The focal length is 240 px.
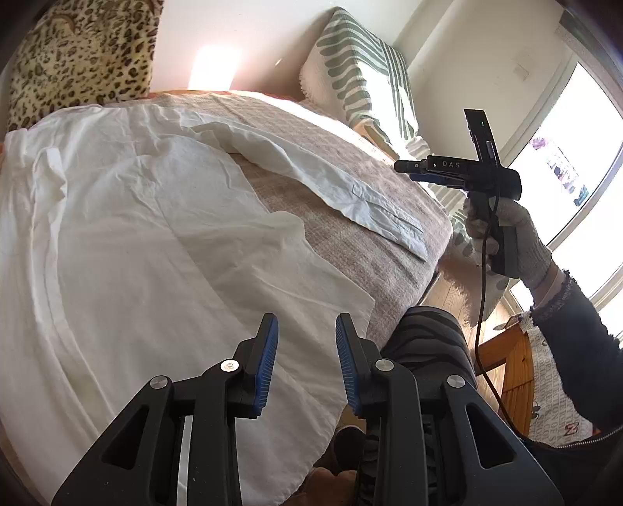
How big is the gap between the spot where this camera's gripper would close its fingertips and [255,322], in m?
0.067

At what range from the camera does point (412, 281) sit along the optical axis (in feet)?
1.021

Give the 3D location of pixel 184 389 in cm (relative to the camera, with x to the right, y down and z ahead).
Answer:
(-4.1, 4.4, 6.3)

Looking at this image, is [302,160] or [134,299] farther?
[302,160]

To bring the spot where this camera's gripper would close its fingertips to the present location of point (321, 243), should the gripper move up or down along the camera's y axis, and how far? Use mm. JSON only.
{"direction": "up", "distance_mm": 51}

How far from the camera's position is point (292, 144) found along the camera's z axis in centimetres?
37.6

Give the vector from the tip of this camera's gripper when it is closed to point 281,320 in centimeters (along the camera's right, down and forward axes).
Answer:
(-2.2, 1.7, 6.0)

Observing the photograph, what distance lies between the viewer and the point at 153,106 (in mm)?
310

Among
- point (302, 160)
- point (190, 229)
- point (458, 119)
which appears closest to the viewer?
point (190, 229)

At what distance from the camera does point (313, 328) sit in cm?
19.8

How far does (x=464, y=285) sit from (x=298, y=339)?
0.620 meters

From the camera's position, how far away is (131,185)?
19.8 centimetres

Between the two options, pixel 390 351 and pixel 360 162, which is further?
pixel 360 162

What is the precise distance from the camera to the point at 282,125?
0.460 m

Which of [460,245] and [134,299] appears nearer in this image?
[134,299]

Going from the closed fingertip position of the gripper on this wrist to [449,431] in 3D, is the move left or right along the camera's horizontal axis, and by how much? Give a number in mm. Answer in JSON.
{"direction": "right", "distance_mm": 39}

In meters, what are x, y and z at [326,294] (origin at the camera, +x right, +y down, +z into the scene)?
(0.019, 0.035, 0.230)

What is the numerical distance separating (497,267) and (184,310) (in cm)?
34.9

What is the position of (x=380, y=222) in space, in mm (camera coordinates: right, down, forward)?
(114, -55, 359)

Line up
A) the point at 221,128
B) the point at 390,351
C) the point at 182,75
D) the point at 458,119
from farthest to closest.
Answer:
the point at 458,119 > the point at 182,75 > the point at 221,128 > the point at 390,351

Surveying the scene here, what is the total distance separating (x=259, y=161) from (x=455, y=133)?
4.321 ft

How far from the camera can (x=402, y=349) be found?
23.8cm

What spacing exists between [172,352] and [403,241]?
33.4 cm

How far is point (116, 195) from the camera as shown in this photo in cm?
18.3

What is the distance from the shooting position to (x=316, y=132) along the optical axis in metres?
0.510

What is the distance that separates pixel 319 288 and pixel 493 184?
23.7cm

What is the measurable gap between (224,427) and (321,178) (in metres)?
0.350
